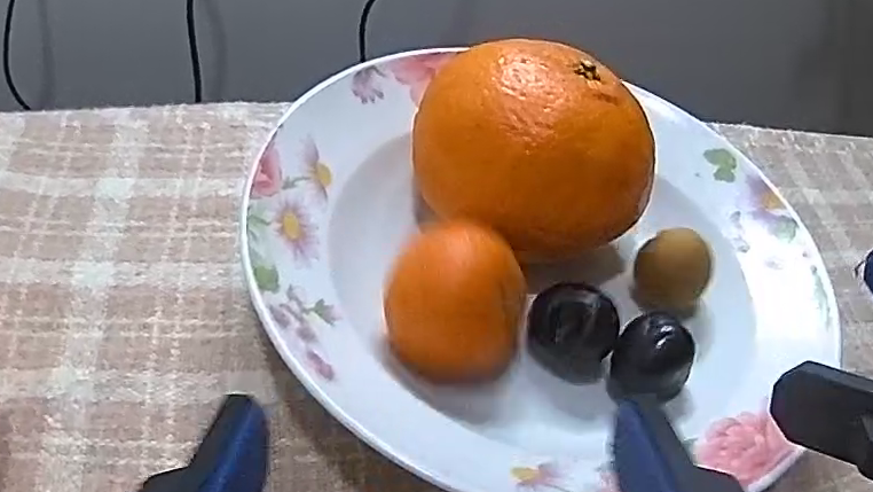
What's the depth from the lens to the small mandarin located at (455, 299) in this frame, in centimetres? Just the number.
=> 16.6
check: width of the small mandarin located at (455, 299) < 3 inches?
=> Yep
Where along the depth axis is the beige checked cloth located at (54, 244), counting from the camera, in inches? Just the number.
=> 7.6
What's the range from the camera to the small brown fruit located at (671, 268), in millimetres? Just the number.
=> 203
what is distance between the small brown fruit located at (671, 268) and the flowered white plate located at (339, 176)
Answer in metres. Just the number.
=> 0.103
